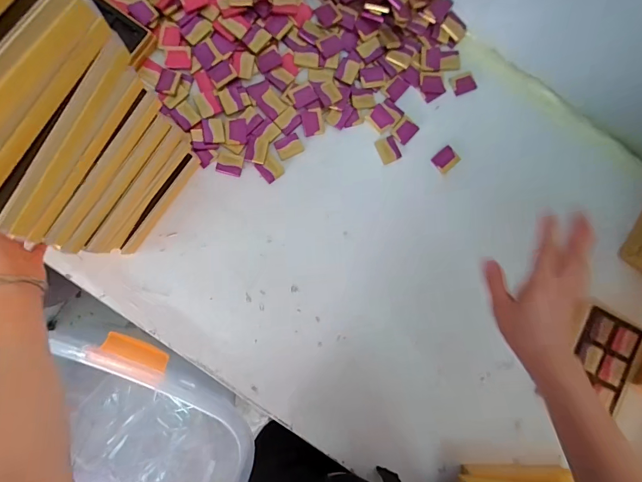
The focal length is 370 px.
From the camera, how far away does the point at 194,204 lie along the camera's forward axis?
56.5cm

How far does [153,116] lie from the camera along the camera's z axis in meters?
0.361

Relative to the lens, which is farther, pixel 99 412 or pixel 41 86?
pixel 99 412

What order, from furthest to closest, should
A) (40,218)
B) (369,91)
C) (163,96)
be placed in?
(369,91), (163,96), (40,218)

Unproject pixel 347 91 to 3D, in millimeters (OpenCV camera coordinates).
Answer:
(41, -241, 601)

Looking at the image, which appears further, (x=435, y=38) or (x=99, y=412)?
(x=99, y=412)

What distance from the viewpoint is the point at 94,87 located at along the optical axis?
0.275 metres

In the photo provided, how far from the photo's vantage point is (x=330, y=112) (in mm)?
596

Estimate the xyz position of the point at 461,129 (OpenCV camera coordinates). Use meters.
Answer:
(0.234, -0.187, 0.639)

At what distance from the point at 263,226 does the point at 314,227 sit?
0.264 ft

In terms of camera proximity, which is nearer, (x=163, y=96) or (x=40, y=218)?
(x=40, y=218)

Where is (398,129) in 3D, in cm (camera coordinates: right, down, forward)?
(12.4, -18.1, 61.4)

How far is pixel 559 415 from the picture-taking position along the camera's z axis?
0.368 m

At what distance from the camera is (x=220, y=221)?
0.570 m

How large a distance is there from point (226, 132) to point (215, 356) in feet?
1.126

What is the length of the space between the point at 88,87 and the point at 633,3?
3.404ft

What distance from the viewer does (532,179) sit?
2.030ft

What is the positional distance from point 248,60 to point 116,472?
878 millimetres

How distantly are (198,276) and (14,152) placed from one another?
339 millimetres

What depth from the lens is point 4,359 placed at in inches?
13.01

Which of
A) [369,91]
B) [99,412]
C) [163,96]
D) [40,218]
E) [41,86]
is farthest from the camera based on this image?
[99,412]

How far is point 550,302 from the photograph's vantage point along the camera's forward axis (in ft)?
1.270

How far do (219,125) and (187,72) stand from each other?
0.339ft
